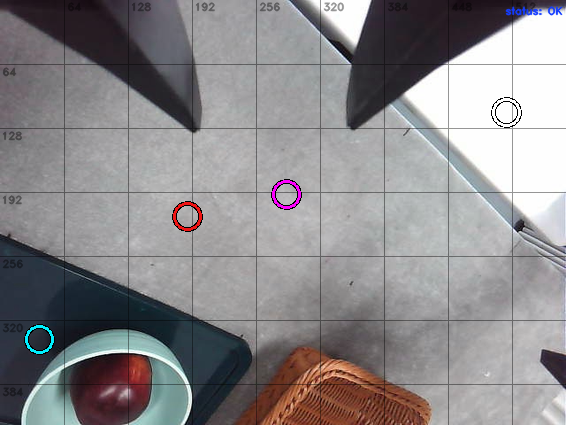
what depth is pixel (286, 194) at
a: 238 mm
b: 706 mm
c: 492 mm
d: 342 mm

d

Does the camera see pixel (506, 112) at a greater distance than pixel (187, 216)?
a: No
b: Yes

b

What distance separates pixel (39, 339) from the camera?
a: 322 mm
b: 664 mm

a

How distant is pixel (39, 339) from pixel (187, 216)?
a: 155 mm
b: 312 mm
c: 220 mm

a

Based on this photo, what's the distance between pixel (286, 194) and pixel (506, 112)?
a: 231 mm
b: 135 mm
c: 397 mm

a

